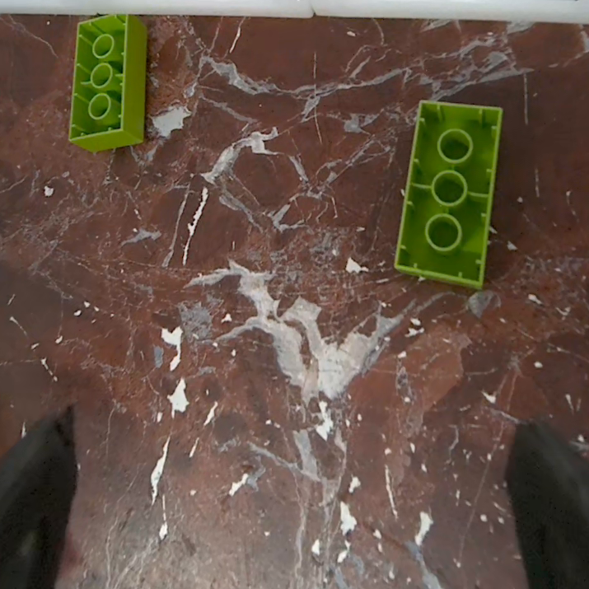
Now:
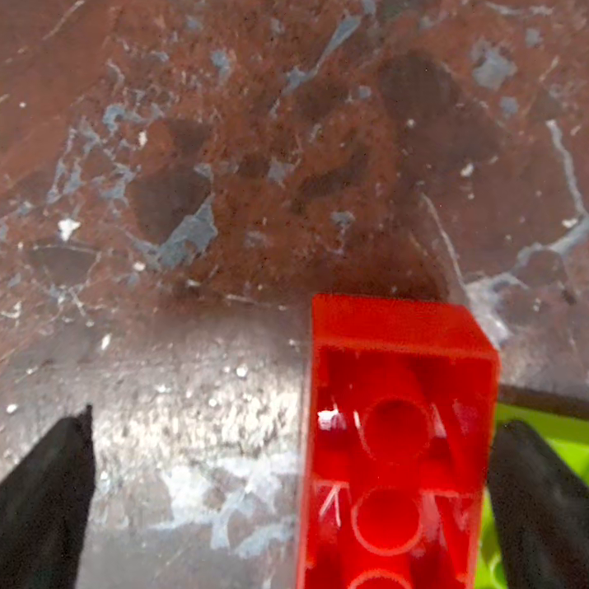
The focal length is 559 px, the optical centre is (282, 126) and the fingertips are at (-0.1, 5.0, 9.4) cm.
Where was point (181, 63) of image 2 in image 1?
out of view
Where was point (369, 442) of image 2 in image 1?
out of view
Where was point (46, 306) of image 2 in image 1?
[585, 318]
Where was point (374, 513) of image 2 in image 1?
out of view
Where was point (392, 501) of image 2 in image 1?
out of view
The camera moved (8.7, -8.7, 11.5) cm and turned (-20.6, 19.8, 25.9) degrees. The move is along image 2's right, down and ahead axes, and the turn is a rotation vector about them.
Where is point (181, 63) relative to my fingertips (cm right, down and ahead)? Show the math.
In image 1: out of view, so can't triangulate
Estimated depth: about 11.3 cm
Right of the camera = (x - centre x) * depth / focal length = (181 - 282) * 11.3 / 559 = -2.0 cm
Down from the camera = (y - centre y) * depth / focal length = (63 - 126) * 11.3 / 559 = -1.3 cm
Offset = (right, down, depth) - fingertips = (-2.0, -1.3, 11.3) - (-0.1, 5.0, 9.4) = (-1.9, -6.3, 1.9) cm
Between the fingers? no
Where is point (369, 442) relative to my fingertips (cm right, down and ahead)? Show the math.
In image 1: out of view, so can't triangulate
Estimated depth: about 9.8 cm
Right of the camera: about 1.5 cm
Down from the camera: about 5.2 cm
Offset = (right, down, depth) - fingertips = (1.5, 5.2, 9.8) - (-0.1, 5.0, 9.4) = (1.6, 0.2, 0.4) cm
Between the fingers? yes
